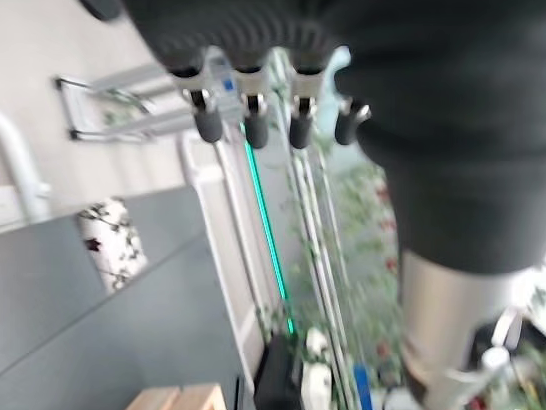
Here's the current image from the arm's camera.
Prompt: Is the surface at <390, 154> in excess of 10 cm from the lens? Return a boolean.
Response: False

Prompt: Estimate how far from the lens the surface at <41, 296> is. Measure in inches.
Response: 14.9 in

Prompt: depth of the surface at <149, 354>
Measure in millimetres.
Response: 529 mm

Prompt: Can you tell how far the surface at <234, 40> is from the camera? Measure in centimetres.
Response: 8.6 cm

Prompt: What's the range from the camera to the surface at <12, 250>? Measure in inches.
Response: 14.3 in

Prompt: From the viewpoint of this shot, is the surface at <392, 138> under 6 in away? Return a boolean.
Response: True

